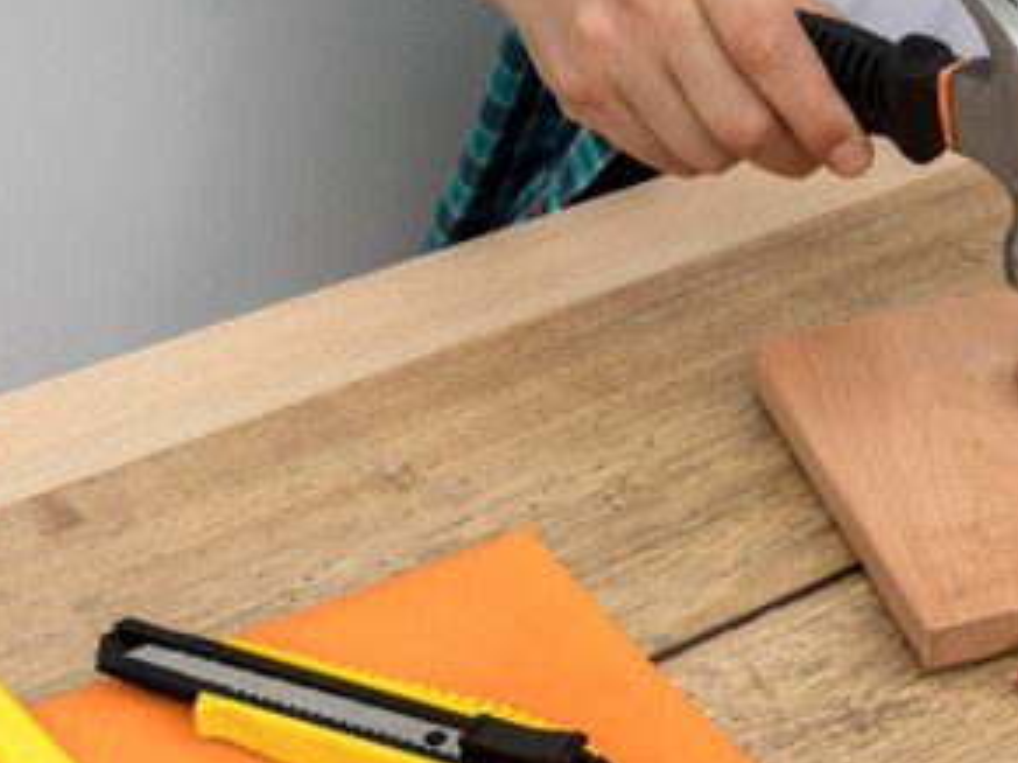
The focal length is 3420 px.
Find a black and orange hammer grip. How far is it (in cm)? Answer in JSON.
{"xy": [890, 82], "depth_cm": 102.6}
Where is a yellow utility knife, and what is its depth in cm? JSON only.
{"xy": [393, 747], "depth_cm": 91.5}
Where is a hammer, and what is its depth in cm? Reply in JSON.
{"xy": [984, 106], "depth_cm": 100.4}
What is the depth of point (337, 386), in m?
1.091
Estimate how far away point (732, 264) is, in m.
1.161
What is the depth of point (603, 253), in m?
1.164
